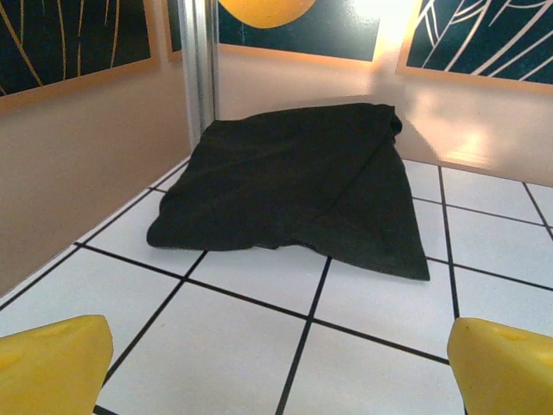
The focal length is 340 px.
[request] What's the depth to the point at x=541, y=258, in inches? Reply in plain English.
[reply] In camera coordinates, the point at x=541, y=258 has a depth of 11.9 in.
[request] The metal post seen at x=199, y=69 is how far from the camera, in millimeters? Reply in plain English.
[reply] Along the camera's viewing axis, the metal post seen at x=199, y=69 is 482 mm out.
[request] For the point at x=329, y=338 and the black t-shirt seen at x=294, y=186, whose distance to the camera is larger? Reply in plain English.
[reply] Looking at the point at x=329, y=338 and the black t-shirt seen at x=294, y=186, the one further back is the black t-shirt seen at x=294, y=186.
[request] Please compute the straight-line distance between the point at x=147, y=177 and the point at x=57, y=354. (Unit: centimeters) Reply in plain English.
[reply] Between the point at x=147, y=177 and the point at x=57, y=354, the distance is 38.1 cm.
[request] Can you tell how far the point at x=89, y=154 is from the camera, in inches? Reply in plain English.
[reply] The z-distance from the camera to the point at x=89, y=154 is 13.5 in.
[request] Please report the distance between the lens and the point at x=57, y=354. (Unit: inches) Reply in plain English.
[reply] The point at x=57, y=354 is at a depth of 2.9 in.
